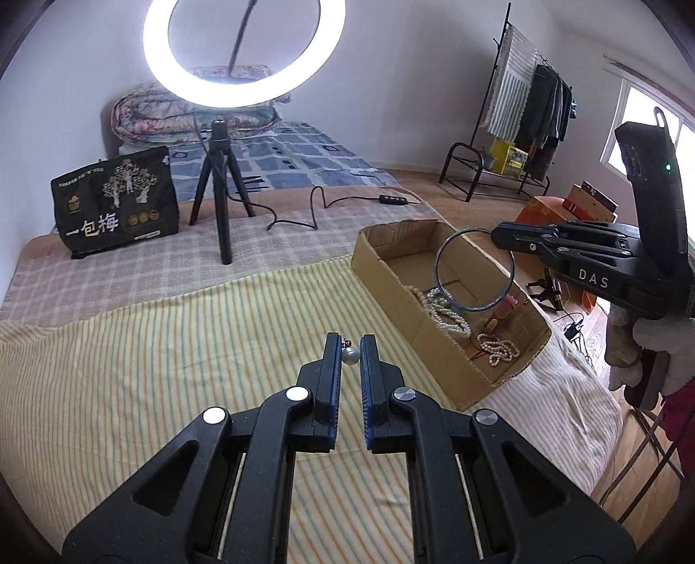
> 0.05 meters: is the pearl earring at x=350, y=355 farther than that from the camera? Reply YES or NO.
YES
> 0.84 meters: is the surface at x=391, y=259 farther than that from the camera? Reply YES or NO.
NO
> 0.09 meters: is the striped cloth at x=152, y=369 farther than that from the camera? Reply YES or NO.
YES
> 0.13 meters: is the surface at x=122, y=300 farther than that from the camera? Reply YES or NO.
YES
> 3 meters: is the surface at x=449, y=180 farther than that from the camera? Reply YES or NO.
NO
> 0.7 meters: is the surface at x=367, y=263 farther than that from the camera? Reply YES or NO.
NO
